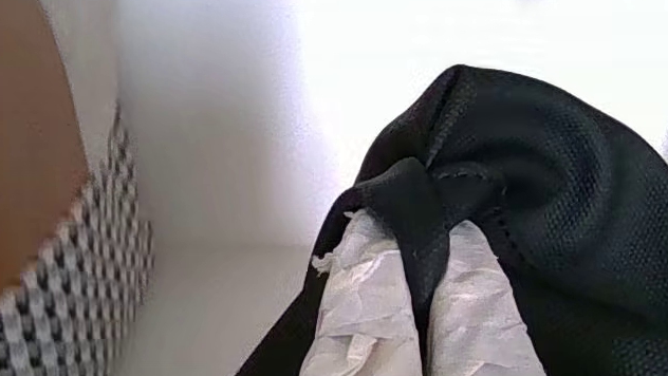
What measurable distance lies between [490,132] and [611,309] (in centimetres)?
4.2

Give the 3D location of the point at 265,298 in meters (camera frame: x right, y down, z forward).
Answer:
(-0.070, 0.114, 0.706)

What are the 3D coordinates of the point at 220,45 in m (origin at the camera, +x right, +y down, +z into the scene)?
(-0.102, -0.125, 0.636)

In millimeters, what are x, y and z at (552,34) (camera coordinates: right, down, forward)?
(221, -154, 717)

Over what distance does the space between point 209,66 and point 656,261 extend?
1.713 feet

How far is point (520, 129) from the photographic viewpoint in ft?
0.441

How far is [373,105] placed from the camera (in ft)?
2.278

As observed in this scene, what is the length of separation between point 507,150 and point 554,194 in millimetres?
13

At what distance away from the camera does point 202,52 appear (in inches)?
24.58

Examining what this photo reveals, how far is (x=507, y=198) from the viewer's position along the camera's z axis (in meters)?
0.136

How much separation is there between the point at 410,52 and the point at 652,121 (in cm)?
29.5

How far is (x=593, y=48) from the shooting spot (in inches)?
28.69

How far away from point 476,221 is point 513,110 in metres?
0.022

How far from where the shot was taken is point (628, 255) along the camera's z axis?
0.137 meters

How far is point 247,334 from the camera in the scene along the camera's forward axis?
0.678 m

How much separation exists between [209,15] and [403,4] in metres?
0.184

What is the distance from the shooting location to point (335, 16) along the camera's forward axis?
2.223 ft

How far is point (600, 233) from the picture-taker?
0.136 meters
